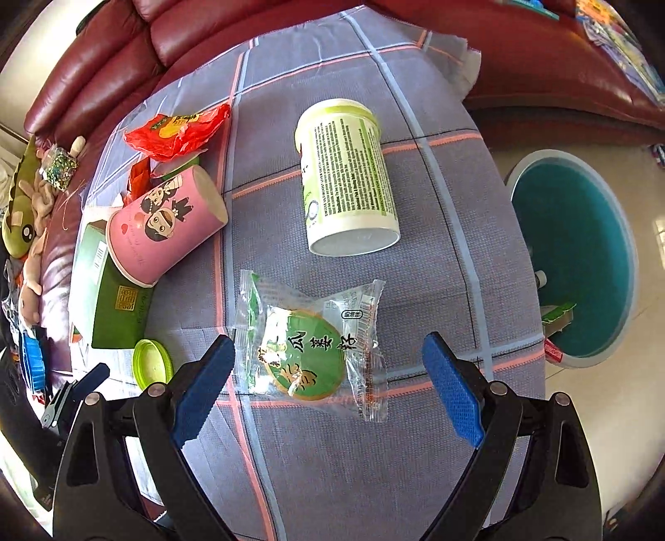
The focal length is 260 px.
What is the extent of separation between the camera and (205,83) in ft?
0.89

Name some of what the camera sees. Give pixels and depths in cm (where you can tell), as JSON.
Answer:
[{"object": "teal bin", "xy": [573, 266]}, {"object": "bottle", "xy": [347, 178], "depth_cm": 11.8}, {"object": "clear snack packet", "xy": [312, 345]}]

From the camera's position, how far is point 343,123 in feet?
0.41

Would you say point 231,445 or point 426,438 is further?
point 231,445

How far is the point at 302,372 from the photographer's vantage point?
12.2cm

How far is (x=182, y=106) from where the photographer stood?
27.1cm

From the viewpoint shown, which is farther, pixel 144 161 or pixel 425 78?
pixel 144 161

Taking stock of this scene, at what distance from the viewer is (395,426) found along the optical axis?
0.13 metres

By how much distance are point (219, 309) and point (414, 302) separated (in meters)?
0.14

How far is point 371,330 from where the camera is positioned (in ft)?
0.40

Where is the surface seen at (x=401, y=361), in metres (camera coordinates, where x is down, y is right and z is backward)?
(0.055, 0.043, -0.139)

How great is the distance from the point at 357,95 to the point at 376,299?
184 millimetres

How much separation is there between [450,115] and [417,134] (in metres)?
0.04

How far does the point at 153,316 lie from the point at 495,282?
27.4cm

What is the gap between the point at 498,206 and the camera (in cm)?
14.1

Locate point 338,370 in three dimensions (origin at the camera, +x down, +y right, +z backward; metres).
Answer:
(0.052, 0.005, -0.122)

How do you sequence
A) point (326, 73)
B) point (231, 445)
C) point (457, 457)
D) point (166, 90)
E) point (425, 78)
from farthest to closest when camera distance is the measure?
point (166, 90)
point (326, 73)
point (425, 78)
point (231, 445)
point (457, 457)

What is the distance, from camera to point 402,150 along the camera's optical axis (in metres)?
0.17
